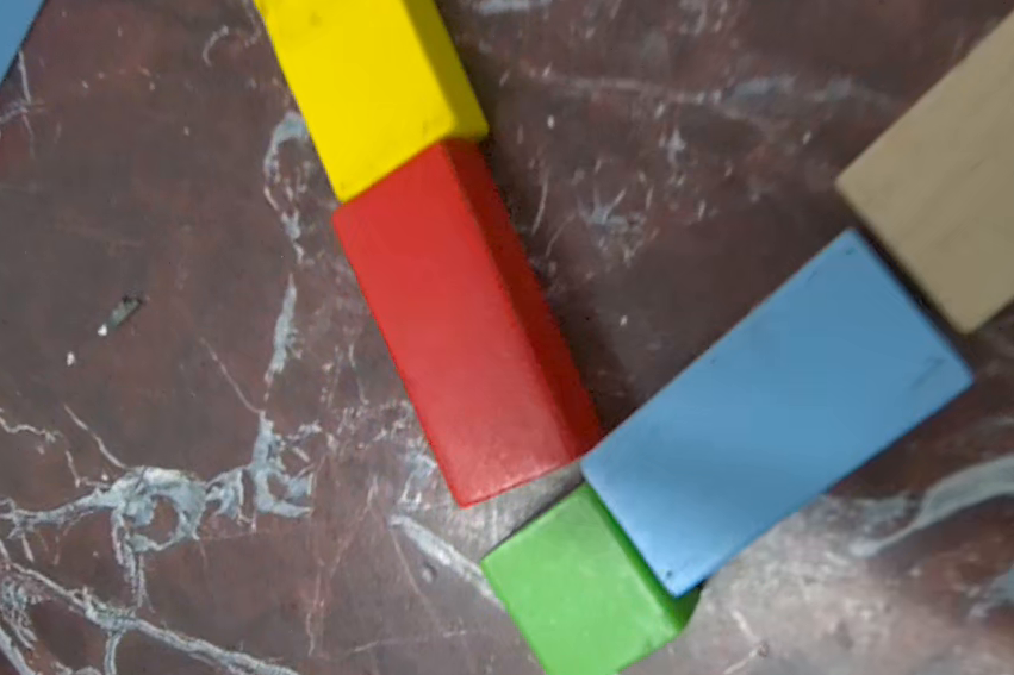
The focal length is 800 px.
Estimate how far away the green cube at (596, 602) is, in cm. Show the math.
True size: about 3.1 cm
Opposite edges: (536, 517), (638, 661)
Size in the image = sqrt((638 - 536)^2 + (661 - 517)^2) = 176 px
Distance = focal length * true size / size in the image = 800 * 3.1 / 176 = 14.1 cm
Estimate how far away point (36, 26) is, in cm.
20.0
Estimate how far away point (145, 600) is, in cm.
21.5
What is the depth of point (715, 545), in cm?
13.8
